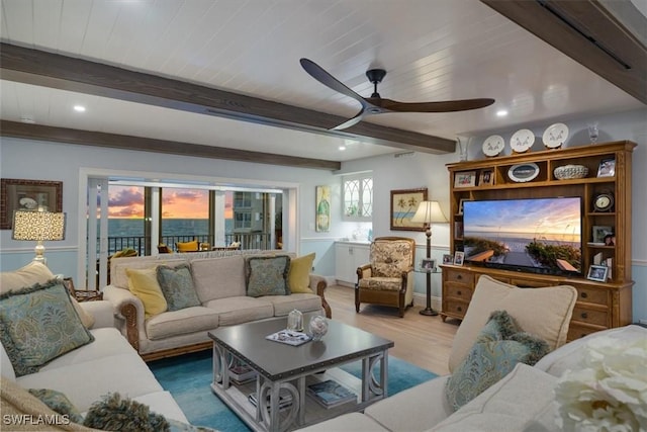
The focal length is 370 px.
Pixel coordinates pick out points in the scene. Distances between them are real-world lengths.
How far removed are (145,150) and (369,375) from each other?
4431 mm

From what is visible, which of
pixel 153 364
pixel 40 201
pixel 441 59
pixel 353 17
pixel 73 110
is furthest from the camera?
pixel 40 201

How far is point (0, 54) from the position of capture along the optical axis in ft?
7.51

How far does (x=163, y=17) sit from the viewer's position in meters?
2.04

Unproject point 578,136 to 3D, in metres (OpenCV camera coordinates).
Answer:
(2.79, -0.87, 4.03)

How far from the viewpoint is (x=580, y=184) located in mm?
3955

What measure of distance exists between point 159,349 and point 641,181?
15.8 feet

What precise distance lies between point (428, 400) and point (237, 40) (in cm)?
229

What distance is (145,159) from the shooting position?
543 cm

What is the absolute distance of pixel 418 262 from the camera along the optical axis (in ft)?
18.8

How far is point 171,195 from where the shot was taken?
28.3 ft

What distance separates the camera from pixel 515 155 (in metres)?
4.26

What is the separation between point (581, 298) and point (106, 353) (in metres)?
4.11

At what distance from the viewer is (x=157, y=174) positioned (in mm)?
5527

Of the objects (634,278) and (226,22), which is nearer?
(226,22)

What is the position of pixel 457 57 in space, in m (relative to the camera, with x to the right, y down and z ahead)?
(0.91, -1.08, 2.51)

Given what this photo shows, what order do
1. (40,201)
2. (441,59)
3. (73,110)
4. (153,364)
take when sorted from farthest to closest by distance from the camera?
(40,201), (73,110), (153,364), (441,59)

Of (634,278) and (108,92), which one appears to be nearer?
(108,92)

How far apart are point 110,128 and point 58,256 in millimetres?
1811

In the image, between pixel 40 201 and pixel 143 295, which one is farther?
pixel 40 201

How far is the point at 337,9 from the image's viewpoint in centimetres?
195

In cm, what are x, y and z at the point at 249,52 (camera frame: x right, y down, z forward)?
(-50, -109, 246)

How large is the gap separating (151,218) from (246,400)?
6422 mm
